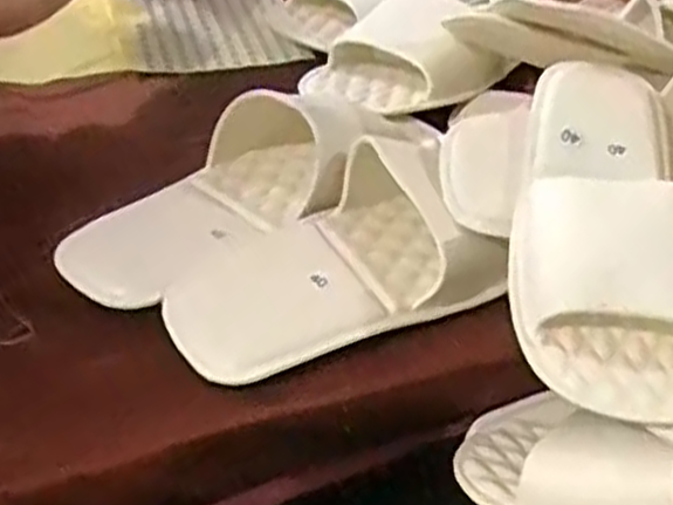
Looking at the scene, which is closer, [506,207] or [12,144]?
[506,207]

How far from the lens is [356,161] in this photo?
540 millimetres

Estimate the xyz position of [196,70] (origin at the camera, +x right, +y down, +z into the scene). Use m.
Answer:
(-0.112, -0.145, 0.721)

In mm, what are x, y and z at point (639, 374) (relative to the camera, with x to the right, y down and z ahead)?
(144, 58, 421)

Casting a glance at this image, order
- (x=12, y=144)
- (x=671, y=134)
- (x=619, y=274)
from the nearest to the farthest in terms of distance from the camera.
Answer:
(x=619, y=274) < (x=671, y=134) < (x=12, y=144)

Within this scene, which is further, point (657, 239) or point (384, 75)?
point (384, 75)

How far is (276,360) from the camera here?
0.460 meters

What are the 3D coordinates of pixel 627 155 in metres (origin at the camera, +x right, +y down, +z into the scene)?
(0.163, -0.054, 0.496)

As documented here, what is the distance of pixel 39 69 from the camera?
2.242ft

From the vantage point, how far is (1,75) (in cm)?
66.5

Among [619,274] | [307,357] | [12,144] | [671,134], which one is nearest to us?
[619,274]

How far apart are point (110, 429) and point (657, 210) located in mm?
287

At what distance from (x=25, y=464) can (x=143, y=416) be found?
0.193 feet

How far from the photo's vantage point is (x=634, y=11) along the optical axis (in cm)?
61.6

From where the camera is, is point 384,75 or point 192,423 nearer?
point 192,423

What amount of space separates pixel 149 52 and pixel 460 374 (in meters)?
0.374

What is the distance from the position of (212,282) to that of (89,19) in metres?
0.331

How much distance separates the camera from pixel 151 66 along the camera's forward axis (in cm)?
71.1

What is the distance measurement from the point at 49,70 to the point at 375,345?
37.1cm

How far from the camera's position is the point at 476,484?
45.8cm

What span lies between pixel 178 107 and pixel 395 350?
12.09 inches

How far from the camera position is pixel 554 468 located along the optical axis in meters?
0.435

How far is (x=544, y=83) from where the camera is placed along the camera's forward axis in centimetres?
51.6
